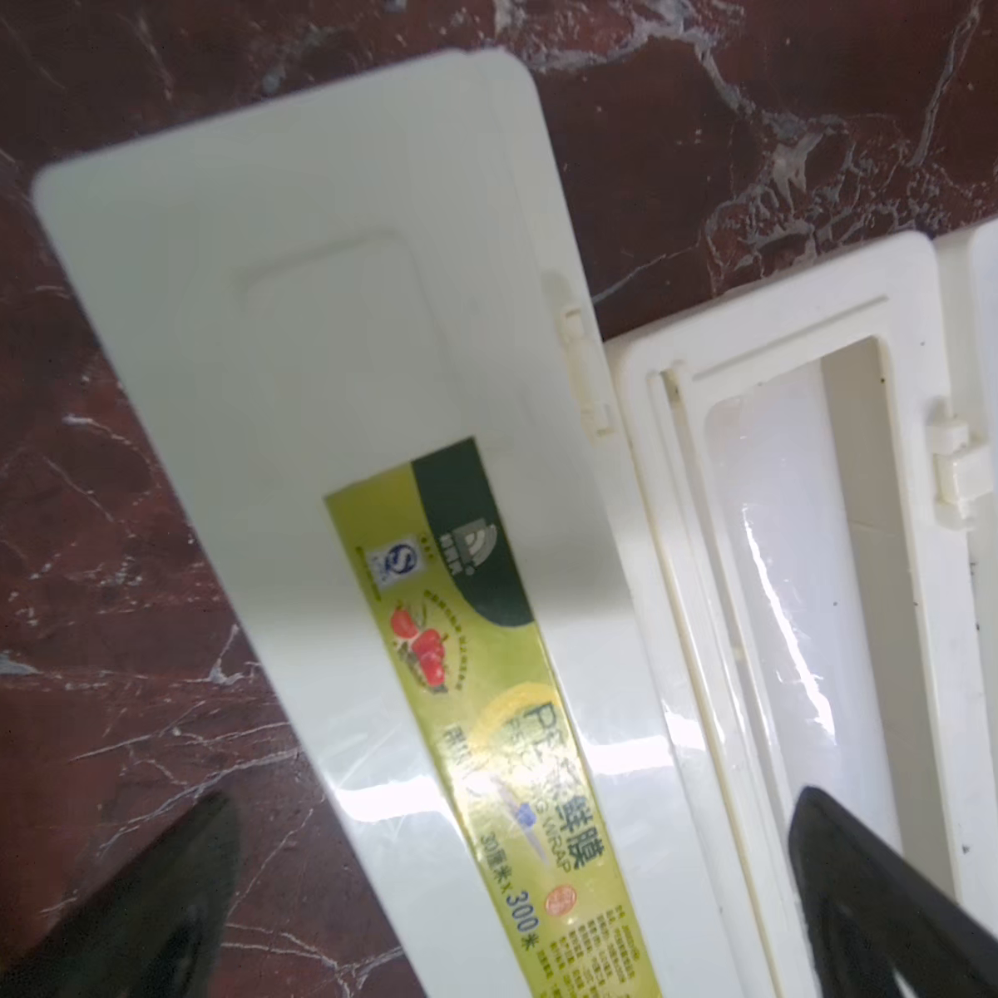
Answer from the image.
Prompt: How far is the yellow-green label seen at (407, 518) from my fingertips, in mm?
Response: Approximately 52 mm

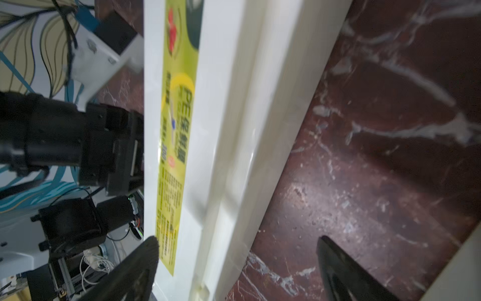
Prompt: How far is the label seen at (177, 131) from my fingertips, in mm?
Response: Approximately 71 mm

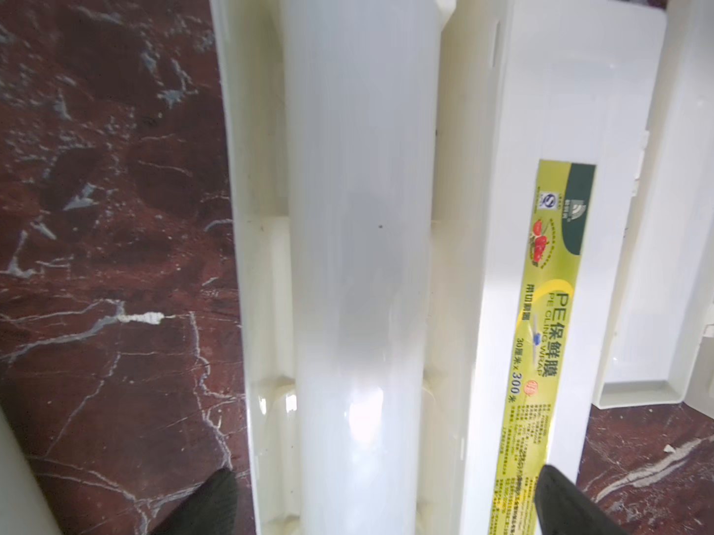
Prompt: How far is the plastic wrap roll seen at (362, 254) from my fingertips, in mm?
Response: Approximately 66 mm

